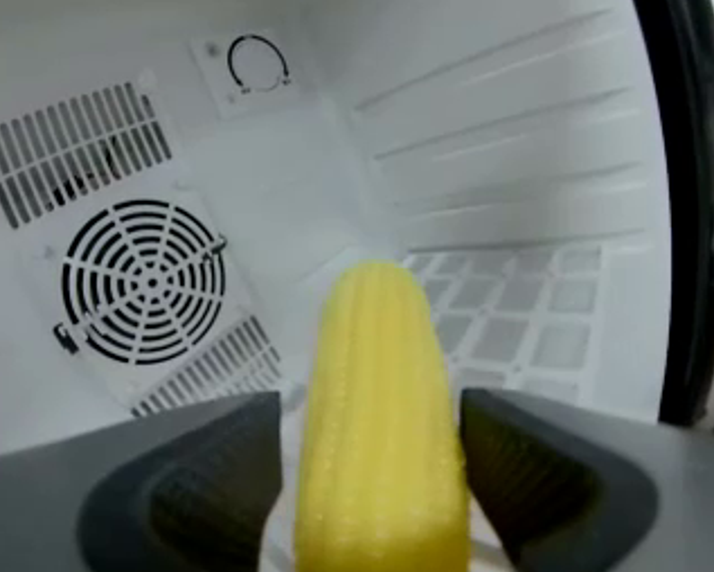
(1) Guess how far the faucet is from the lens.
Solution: I can't answer that: there isn't a faucet in the photo.
(2) Do you have the round fan grille in sight?
Solution: Yes
